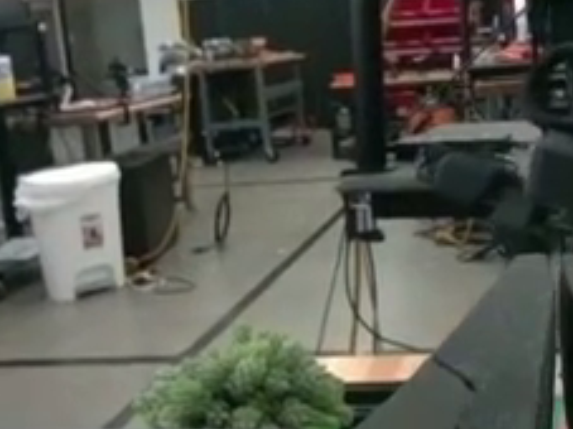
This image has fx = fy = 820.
camera depth of the spot at pixel column 172, row 39: 5.81 m
the spot at pixel column 46, row 344 distance to camera: 3.68 m
the spot at pixel column 251, row 243 observed depth: 4.77 m
